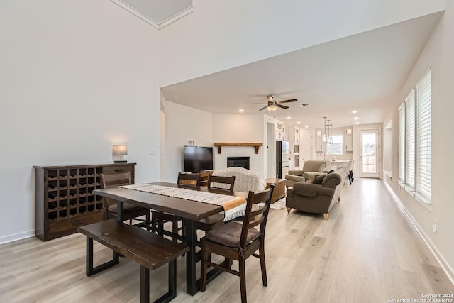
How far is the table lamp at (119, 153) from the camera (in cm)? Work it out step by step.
Edges: (119, 144), (119, 163)
True span ≈ 34.8 cm
Span in the image = 163 - 144 = 19 px
Focal length ≈ 220 px
Distance = focal length × true span / span in the image = 220 × 34.8 / 19 = 402.9 cm
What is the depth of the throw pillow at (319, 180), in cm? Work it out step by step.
Edges: (311, 182), (325, 175)
True span ≈ 32.2 cm
Span in the image = √((325 - 311)² + (182 - 175)²) = 16 px
Distance = focal length × true span / span in the image = 220 × 32.2 / 16 = 442.8 cm
